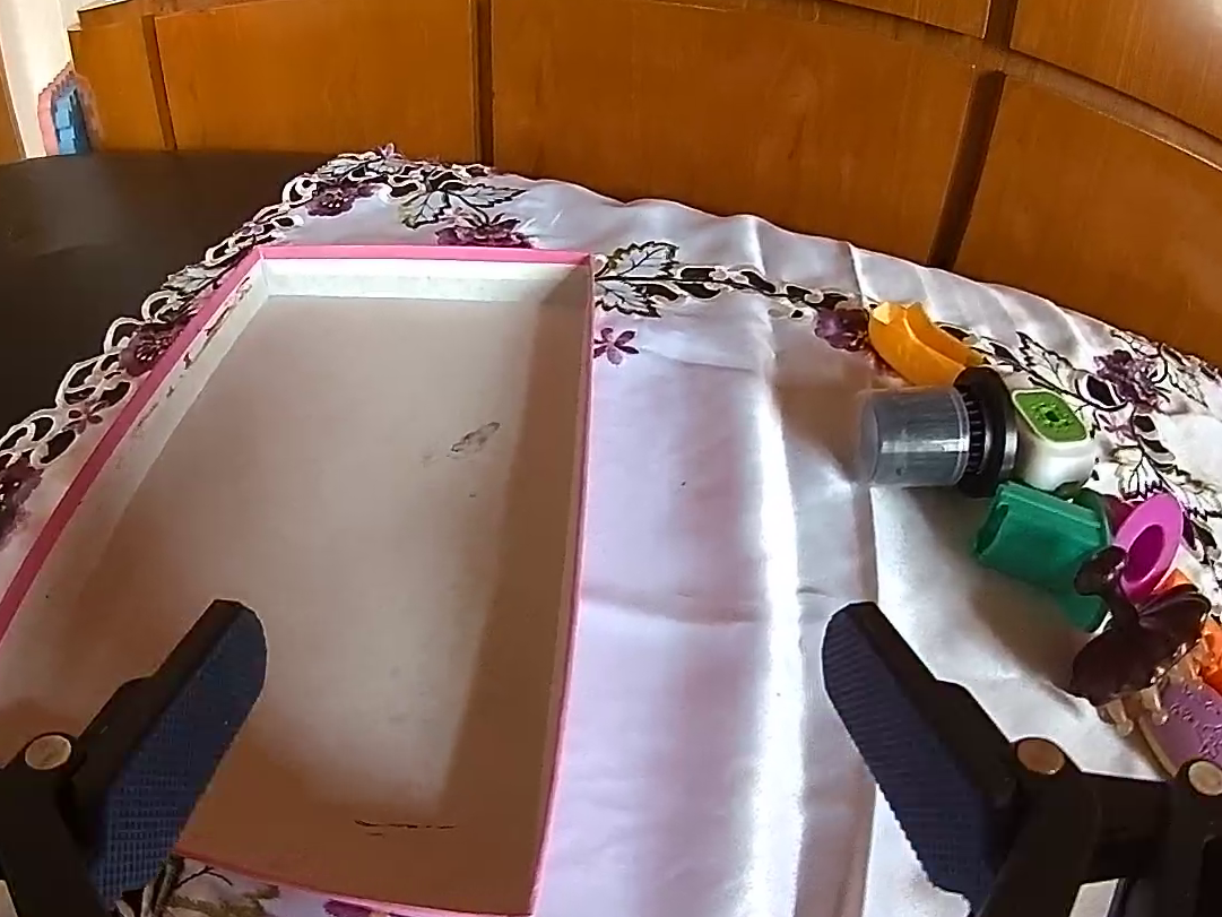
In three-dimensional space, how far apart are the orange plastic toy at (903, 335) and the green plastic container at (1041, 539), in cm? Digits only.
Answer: 14.0
